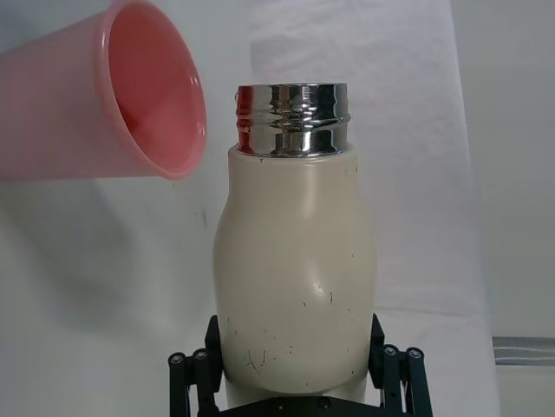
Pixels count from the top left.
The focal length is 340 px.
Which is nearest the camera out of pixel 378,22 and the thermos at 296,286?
The thermos at 296,286.

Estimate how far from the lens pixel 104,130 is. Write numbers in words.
One hundred ten millimetres.

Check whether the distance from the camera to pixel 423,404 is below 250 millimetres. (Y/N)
Y.

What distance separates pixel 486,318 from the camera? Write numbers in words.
Four hundred fifty-four millimetres.

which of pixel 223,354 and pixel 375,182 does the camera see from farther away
Pixel 375,182.

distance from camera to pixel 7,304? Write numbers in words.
One hundred forty-six millimetres.

